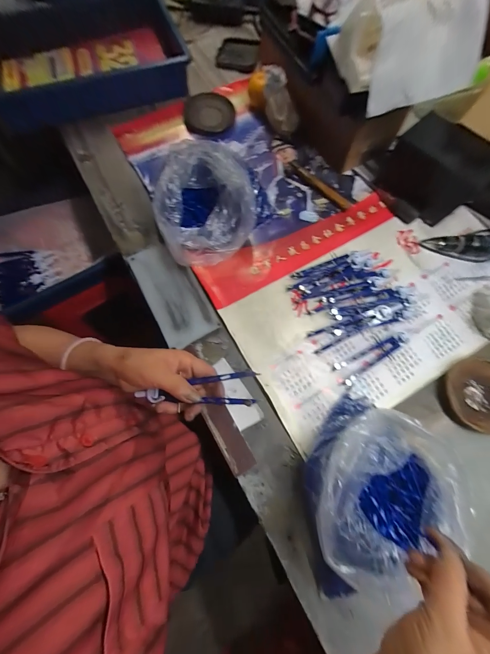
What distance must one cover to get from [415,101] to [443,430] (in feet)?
1.674

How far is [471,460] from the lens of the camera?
0.380m

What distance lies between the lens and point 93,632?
0.587ft

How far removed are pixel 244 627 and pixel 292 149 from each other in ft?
4.142

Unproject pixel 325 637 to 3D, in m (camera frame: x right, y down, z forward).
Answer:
(0.097, 0.377, 0.312)

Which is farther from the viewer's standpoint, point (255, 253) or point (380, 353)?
point (255, 253)

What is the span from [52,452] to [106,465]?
4.9cm

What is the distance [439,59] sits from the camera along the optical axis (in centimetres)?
36.4

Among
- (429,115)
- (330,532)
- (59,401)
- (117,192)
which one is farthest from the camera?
(117,192)

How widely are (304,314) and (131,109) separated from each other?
25.33 inches

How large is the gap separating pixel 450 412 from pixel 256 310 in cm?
34.0

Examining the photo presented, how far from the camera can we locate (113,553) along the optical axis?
8.20 inches

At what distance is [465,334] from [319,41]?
0.546m

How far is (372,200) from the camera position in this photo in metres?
0.525

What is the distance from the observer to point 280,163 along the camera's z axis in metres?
0.552

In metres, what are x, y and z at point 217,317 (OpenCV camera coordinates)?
(-0.046, -0.017, 0.435)

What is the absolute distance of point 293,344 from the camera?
1.415 feet

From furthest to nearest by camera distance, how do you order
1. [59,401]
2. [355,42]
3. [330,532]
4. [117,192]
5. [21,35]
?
1. [21,35]
2. [117,192]
3. [355,42]
4. [330,532]
5. [59,401]

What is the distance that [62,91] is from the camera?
519 millimetres

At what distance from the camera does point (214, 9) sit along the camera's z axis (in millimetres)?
702

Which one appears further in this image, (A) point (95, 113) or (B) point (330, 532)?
(A) point (95, 113)

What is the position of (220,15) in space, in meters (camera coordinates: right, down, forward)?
(-0.065, -0.838, 0.690)

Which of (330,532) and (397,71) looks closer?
(330,532)
